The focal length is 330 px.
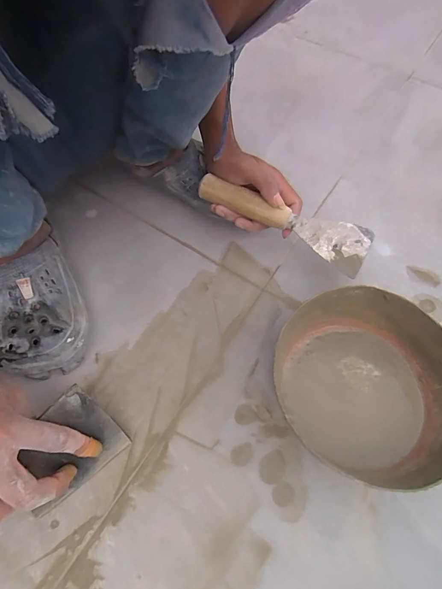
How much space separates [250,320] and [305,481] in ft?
0.595

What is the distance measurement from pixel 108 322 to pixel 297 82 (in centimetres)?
58.8

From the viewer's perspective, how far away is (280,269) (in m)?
0.450

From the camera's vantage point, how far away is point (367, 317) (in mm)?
381

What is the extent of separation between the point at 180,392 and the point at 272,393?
0.103m

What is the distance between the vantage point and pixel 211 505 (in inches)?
12.56

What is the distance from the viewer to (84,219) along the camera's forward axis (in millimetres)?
478

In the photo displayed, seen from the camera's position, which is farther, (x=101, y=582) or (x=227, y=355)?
(x=227, y=355)

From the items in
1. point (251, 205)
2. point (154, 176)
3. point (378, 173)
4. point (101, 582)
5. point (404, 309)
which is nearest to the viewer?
point (101, 582)

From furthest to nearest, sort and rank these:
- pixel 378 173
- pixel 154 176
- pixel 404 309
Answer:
pixel 378 173 → pixel 154 176 → pixel 404 309

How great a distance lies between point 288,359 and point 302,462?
0.355 feet

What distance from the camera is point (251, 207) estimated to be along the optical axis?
0.410 metres

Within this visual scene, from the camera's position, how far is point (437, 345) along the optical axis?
34.5cm

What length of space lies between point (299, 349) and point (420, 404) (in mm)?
139

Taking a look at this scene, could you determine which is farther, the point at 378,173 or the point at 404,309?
the point at 378,173

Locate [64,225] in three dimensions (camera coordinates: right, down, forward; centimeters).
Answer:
(-22.1, -9.8, 46.7)

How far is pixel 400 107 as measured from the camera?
60.9cm

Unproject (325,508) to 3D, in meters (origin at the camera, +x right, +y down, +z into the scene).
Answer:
(0.102, 0.208, 0.322)

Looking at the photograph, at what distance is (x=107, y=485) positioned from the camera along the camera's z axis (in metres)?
0.326

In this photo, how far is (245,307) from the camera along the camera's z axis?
419 mm

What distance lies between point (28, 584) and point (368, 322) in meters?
0.416

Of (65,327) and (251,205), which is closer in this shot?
(65,327)

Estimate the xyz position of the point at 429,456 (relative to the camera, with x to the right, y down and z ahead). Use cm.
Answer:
(19.8, 15.4, 31.5)
